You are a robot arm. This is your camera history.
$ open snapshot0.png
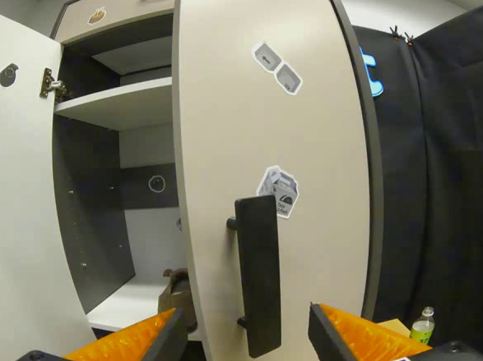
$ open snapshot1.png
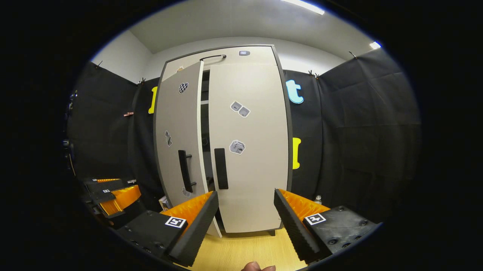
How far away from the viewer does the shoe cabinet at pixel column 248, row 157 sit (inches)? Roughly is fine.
Roughly 15 inches.
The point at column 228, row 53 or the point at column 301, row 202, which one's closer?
The point at column 301, row 202.
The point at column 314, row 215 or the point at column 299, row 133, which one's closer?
The point at column 314, row 215.
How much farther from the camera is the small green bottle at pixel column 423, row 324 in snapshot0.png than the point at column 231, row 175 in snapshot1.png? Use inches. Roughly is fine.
3 inches.
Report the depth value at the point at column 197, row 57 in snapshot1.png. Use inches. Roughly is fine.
Roughly 15 inches.
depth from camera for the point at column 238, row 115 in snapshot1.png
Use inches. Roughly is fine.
Roughly 15 inches.
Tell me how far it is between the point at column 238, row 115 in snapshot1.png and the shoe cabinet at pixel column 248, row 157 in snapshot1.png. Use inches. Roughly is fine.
Roughly 6 inches.
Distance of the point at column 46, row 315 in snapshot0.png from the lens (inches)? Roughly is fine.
Roughly 11 inches.
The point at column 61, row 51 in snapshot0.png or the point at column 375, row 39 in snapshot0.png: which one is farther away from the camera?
The point at column 375, row 39 in snapshot0.png.
